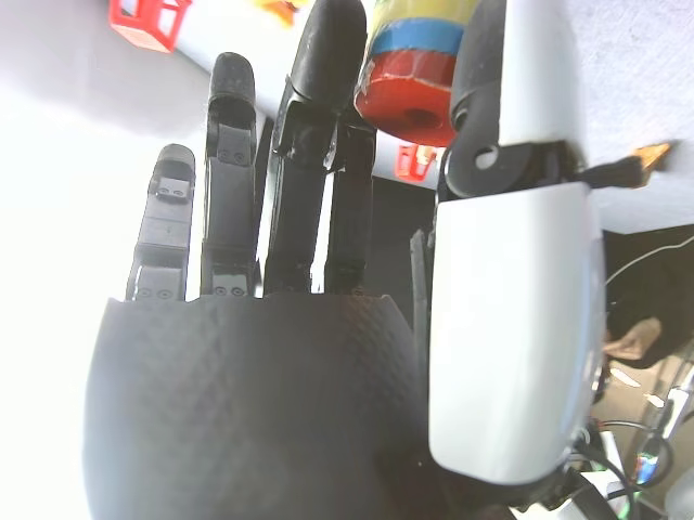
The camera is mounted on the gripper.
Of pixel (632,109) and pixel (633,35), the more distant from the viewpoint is pixel (632,109).
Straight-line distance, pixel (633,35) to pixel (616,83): 4.8 cm.
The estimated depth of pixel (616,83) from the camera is 19.7 cm.
